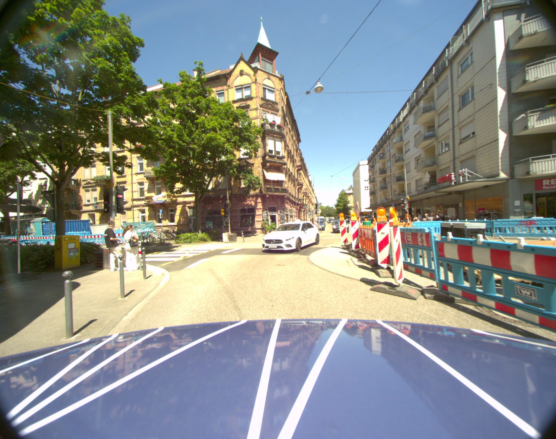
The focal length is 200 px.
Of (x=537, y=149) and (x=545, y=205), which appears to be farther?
(x=545, y=205)

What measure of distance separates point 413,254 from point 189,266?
291 inches

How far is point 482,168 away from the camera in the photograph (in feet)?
46.8

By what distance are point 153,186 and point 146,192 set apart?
126 cm

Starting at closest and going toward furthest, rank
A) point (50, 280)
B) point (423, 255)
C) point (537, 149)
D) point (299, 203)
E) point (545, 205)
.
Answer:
1. point (423, 255)
2. point (50, 280)
3. point (537, 149)
4. point (545, 205)
5. point (299, 203)

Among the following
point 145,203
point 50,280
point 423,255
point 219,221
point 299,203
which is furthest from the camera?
point 299,203

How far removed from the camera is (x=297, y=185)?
34.5 metres

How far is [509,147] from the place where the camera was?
12330mm

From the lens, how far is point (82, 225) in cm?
2283

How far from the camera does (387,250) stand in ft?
14.4

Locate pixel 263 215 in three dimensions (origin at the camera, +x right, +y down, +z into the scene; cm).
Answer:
(-174, -63, 2162)

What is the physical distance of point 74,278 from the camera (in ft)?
21.4

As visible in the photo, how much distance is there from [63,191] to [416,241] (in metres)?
43.8

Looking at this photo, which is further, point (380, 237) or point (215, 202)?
point (215, 202)

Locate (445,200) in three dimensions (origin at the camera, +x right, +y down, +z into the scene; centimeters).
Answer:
(1652, -210, 1937)

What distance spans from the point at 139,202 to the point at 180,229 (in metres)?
7.12

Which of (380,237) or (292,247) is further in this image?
(292,247)

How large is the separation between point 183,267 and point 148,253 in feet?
19.4

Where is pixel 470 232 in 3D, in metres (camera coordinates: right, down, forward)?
(5.38, 0.30, 5.49)

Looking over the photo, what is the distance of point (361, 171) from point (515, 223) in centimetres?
5622

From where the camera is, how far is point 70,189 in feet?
94.3

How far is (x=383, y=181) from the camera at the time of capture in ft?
127

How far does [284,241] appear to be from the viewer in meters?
9.18
